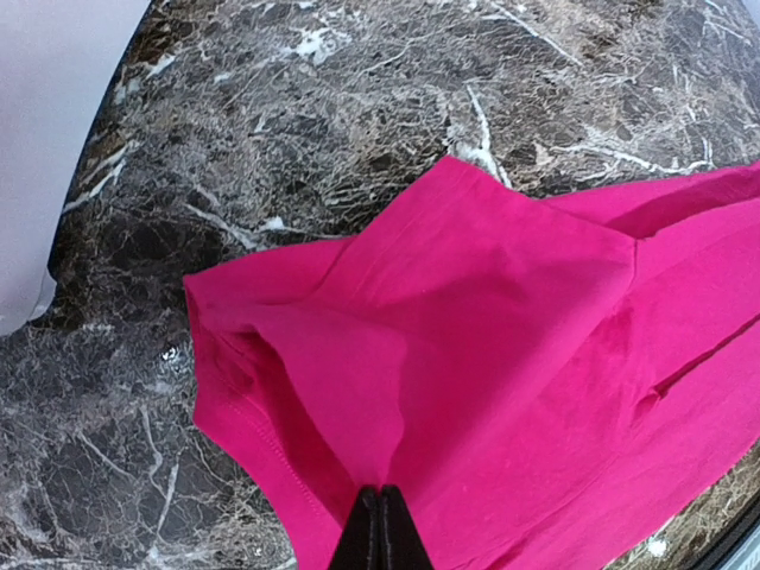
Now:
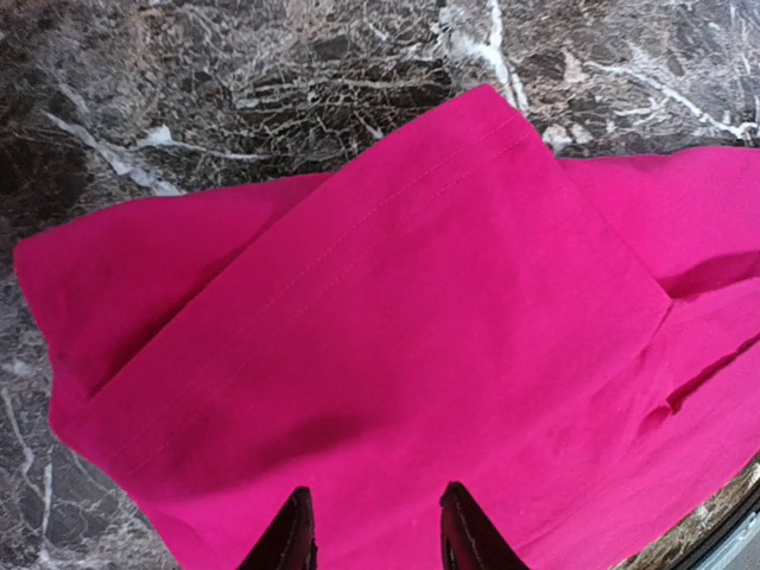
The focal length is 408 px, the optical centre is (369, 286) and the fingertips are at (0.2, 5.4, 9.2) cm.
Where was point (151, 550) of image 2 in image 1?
[256, 534]
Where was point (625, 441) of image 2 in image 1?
[623, 422]
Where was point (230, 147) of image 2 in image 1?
[324, 231]
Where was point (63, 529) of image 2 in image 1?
[179, 523]
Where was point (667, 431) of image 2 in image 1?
[661, 415]
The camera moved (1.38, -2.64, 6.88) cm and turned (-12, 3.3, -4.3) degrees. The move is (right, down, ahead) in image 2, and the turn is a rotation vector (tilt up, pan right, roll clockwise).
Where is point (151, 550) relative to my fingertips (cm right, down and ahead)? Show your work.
In image 1: (256, 534)
Lens distortion: too large to triangulate
Depth ~ 12.8 cm
Right of the camera ~ -9.1 cm
Down from the camera ~ 11.0 cm
From the fingertips = (right, down, depth) - fingertips = (-9.1, 11.0, 12.8) - (0.2, 5.4, 9.2) = (-9.3, 5.6, 3.6) cm
If I closed now, would that point be between the fingertips? no
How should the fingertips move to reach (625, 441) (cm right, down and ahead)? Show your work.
In image 1: (623, 422)
Lens distortion: large, but it mostly cancels out here
Without the rotation = (623, 422) rotated by (12, -3.3, 4.3) degrees = (573, 345)
Disparity in y = 345 - 441 = -96 px
Pixels from centre = 345 - 286 = 59 px
Depth = (focal length * move down - pixels from centre * move ahead) / disparity = (408 * (-2.64) - 59 * 6.88) / (-96) = (-1077.12 - 405.92) / (-96) = -1483.04 / (-96) = 15.4 cm
Right of the camera ~ 11.8 cm
Down from the camera ~ 7.2 cm
From the fingertips = (right, down, depth) - fingertips = (11.8, 7.2, 15.4) - (0.2, 5.4, 9.2) = (11.6, 1.8, 6.2) cm
If I closed now, would that point be between the fingertips? no
